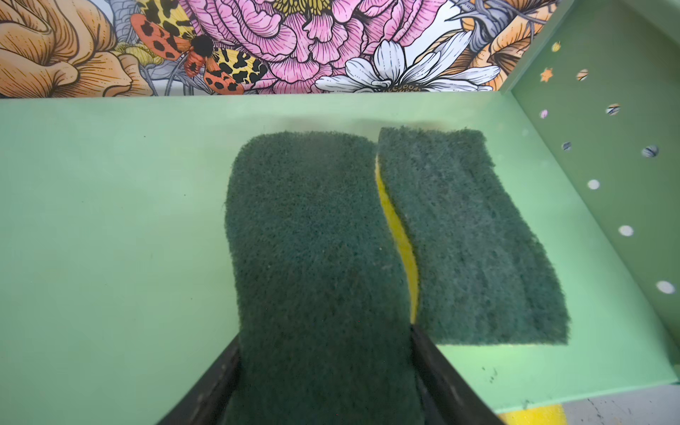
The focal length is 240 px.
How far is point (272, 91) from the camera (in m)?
0.371
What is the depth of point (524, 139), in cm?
18.2
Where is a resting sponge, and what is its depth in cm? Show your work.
Pixel: (468, 239)
Edges: (446, 132), (501, 344)
Apparent size = √((501 − 446)² + (344 − 132)²) = 219 px
True size ≈ 10.6 cm
Depth = focal length × true size / apparent size = 240 × 10.6 / 219 = 11.6 cm
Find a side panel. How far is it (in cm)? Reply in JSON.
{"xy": [606, 165], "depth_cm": 14.5}
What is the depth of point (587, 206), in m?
0.156
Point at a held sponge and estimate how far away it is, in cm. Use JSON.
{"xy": [312, 239], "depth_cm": 9.0}
